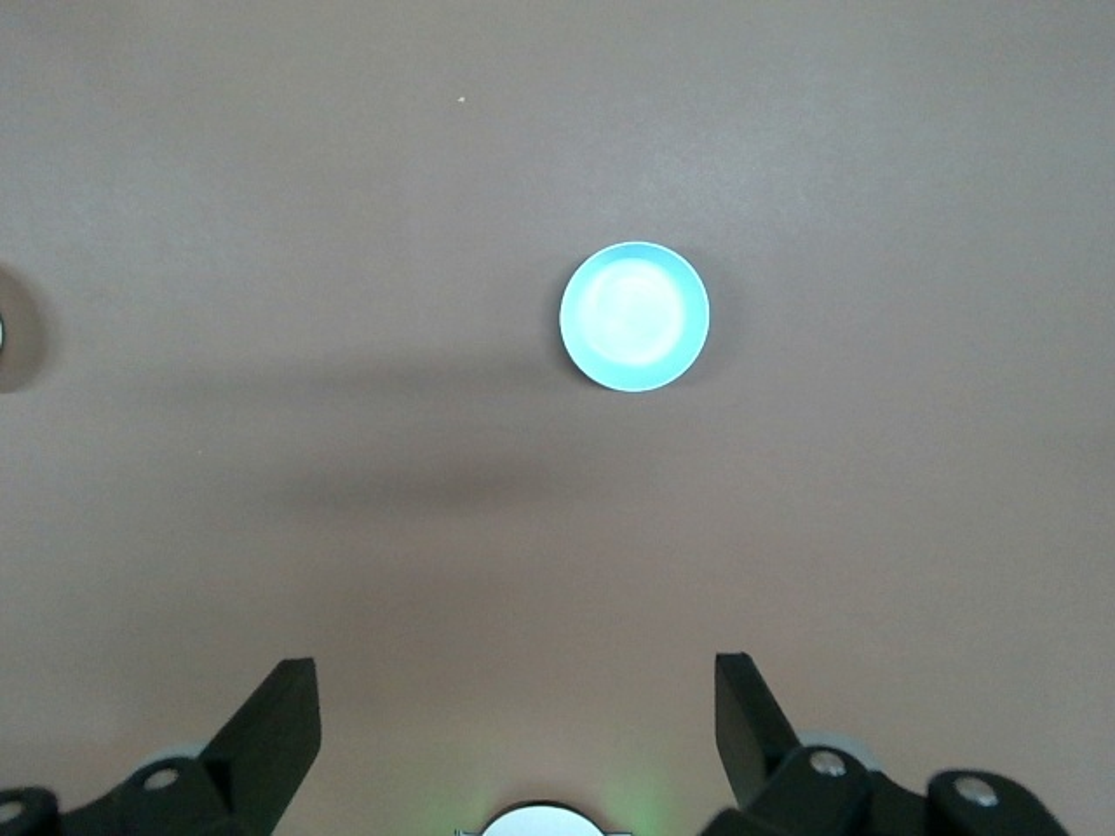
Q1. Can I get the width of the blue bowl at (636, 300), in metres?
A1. approx. 0.124 m

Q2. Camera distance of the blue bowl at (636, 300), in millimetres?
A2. approx. 579 mm

